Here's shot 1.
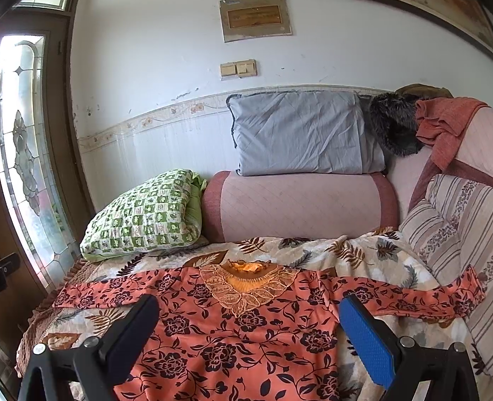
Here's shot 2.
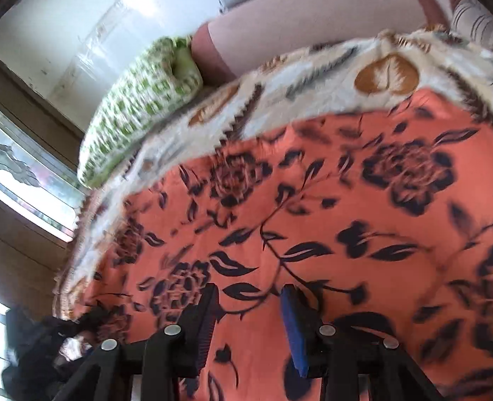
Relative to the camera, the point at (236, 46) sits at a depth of 16 in.
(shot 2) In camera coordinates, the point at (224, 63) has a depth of 19 in.
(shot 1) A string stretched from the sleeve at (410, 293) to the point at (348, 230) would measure 14 in.
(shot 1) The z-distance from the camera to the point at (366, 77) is 32 in.
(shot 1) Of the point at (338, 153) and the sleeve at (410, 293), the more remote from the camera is the point at (338, 153).
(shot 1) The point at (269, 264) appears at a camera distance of 24 in.
